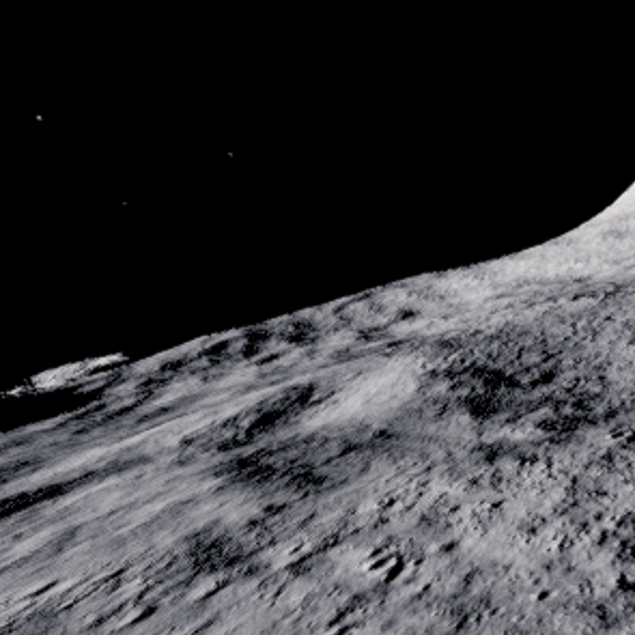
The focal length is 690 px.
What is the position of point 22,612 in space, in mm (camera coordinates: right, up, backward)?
(-9757, -10091, -24643)

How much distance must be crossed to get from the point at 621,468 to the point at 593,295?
57.5m

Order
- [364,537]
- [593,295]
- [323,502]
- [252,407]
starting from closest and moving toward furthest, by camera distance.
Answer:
[364,537]
[323,502]
[252,407]
[593,295]

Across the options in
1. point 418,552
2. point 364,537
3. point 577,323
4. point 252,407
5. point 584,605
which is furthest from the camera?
point 252,407

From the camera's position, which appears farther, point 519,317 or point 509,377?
point 519,317

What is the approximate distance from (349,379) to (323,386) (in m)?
2.77

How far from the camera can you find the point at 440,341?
73373mm

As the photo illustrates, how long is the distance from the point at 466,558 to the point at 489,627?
4.43 m

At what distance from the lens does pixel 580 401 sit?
33932 mm

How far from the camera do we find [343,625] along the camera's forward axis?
14.7m

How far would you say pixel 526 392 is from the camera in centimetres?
3991

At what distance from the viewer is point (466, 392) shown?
44307mm

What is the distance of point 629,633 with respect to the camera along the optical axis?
1002 centimetres

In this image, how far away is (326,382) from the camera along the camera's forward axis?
68.7 m

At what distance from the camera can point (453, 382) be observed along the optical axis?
48736mm

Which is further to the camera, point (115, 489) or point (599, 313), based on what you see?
point (599, 313)

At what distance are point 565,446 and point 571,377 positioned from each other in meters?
17.0

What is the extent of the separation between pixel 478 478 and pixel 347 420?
79.2 ft

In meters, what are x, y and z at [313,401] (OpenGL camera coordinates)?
(0.00, -7.64, -61.31)

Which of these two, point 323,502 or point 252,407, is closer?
point 323,502

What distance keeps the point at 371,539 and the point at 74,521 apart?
74.8 ft

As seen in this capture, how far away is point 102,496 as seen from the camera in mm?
43695

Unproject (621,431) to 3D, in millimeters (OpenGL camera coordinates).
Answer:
(11530, -4381, -24531)
